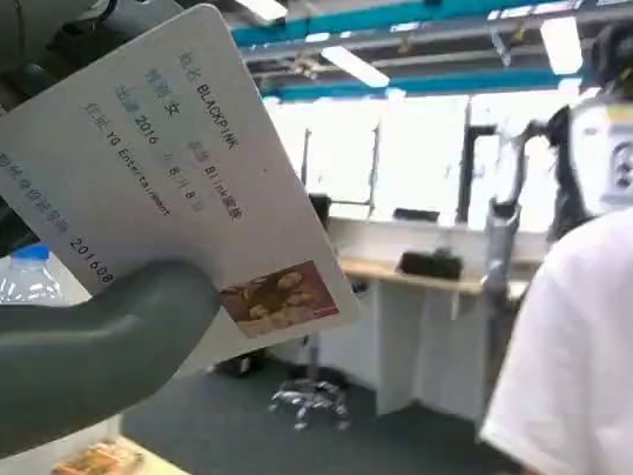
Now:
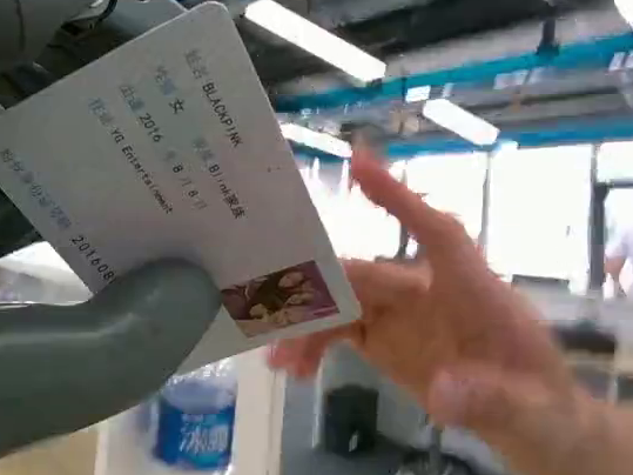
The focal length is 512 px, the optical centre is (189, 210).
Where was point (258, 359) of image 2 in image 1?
hidden
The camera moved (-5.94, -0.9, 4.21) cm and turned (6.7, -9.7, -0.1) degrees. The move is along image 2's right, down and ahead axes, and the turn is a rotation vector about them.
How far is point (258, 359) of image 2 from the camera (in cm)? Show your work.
Match in image 1: hidden, so can't triangulate
Depth ≈ 47.4 cm
